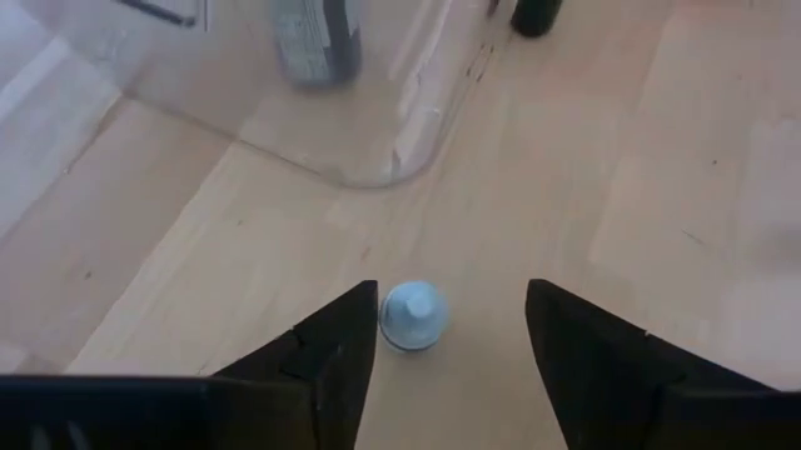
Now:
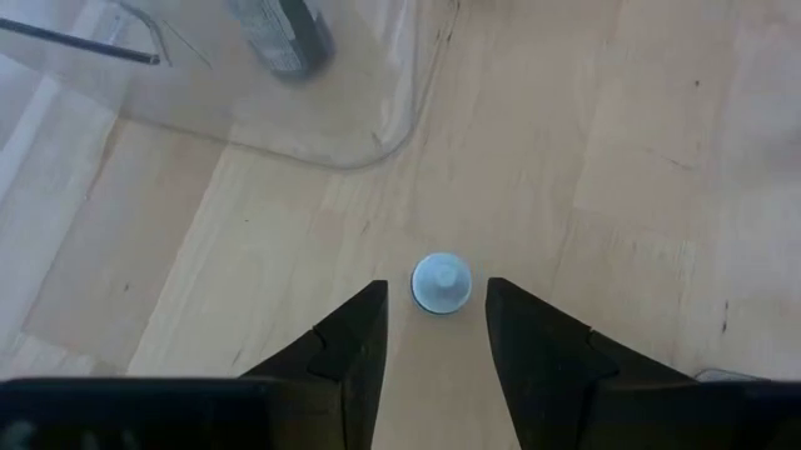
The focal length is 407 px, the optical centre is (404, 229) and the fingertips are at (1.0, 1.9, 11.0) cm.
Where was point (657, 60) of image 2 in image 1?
[678, 135]
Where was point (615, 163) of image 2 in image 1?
[631, 226]
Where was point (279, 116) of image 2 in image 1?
[294, 123]
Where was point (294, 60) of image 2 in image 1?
[322, 68]
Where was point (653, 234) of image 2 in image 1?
[665, 303]
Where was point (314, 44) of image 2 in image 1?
[345, 59]
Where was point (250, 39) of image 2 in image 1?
[278, 39]
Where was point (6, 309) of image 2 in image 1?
out of view
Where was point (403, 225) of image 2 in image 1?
[408, 254]
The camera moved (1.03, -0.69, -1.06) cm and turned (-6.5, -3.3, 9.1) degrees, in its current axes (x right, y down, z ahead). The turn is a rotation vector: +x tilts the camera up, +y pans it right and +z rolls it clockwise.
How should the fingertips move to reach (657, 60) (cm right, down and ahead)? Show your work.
Same point in image 1: (678, 135)
Lens distortion: small
Corrected for the turn = (678, 135) rotated by (6.5, 3.3, -9.1) degrees = (702, 31)
Parallax in x = 702 − 657 = 45 px
Pixels from centre = 702 − 404 = 298 px
Depth = (focal length × move right − pixels from centre × move ahead) ÷ parallax = (407 × 1.03 − 298 × (-1.06)) ÷ 45 = (419.21 − (-315.88)) ÷ 45 = 735.09 ÷ 45 = 16.3 cm
Right of the camera ≈ 10.3 cm
Down from the camera ≈ -6.9 cm
Offset = (right, down, depth) − fingertips = (10.3, -6.9, 16.3) − (1.0, 1.9, 11.0) = (9.3, -8.8, 5.3) cm
Would closing now pinch that exact spot? no
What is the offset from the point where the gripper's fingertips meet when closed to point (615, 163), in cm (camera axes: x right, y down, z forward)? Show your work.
Same point in image 1: (631, 226)
Lens distortion: small
Corrected for the turn = (631, 226) rotated by (6.5, 3.3, -9.1) degrees = (659, 139)
Parallax in x = 659 − 615 = 44 px
Pixels from centre = 659 − 404 = 255 px
Depth = (focal length × move right − pixels from centre × move ahead) ÷ parallax = (407 × 1.03 − 255 × (-1.06)) ÷ 44 = (419.21 − (-270.3)) ÷ 44 = 689.51 ÷ 44 = 15.7 cm
Right of the camera = (x − centre x) × depth ÷ focal length = (615 − 404) × 15.7 ÷ 407 = 8.1 cm
Down from the camera = (y − centre y) × depth ÷ focal length = (163 − 229) × 15.7 ÷ 407 = -2.5 cm
Offset = (right, down, depth) − fingertips = (8.1, -2.5, 15.7) − (1.0, 1.9, 11.0) = (7.1, -4.4, 4.7) cm
Would closing now pinch that exact spot? no
